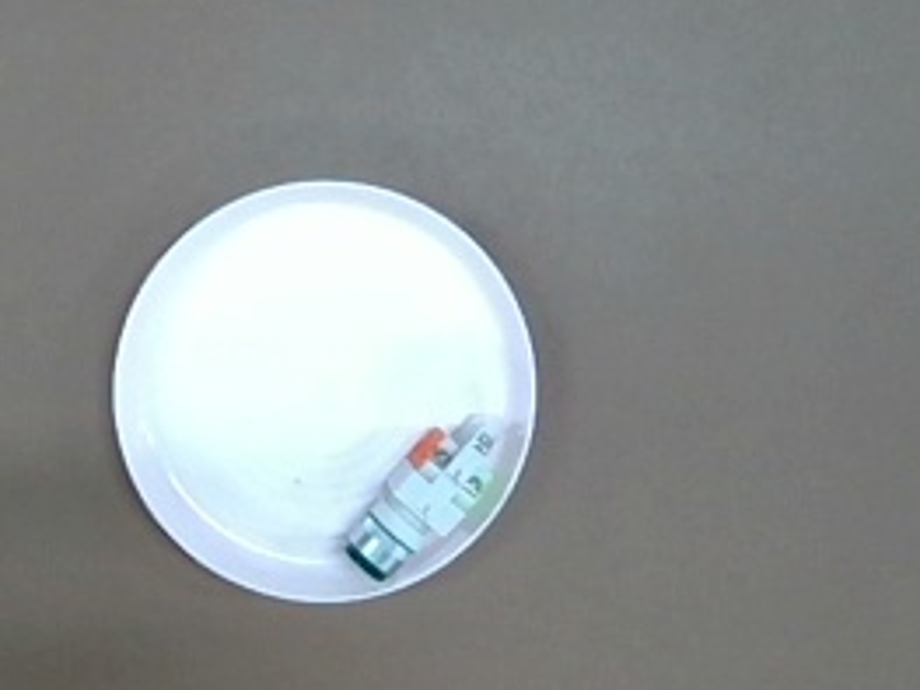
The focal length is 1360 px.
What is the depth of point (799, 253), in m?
0.604
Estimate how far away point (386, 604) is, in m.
0.621
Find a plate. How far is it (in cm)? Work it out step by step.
Position in the image: (323, 323)
Edges: (113, 392), (533, 392)
Apparent span = 533 - 113 = 420 px
Real span: about 18.5 cm
Distance from the camera = focal length * real span / apparent span = 1360 * 18.5 / 420 = 59.9 cm
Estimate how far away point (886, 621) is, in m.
0.624
